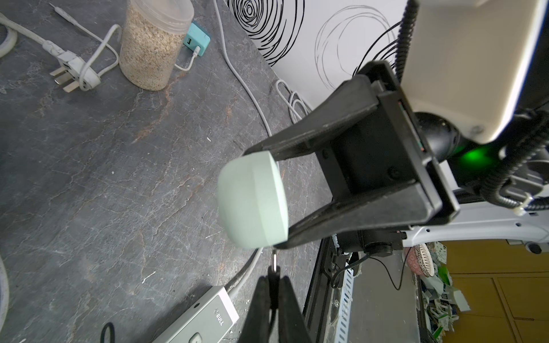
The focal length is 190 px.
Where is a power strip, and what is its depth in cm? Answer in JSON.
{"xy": [203, 325], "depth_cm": 21.3}
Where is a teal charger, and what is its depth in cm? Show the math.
Location: (197, 38)
Edges: (190, 48), (203, 30)
Apparent span = sqrt((203 - 190)**2 + (48 - 30)**2) = 22 px
Physical span ~ 4.2 cm
Distance = focal length * physical span / apparent span = 190 * 4.2 / 22 = 36.3 cm
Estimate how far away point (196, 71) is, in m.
0.370
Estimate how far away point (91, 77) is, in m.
0.228
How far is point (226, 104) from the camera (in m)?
0.393
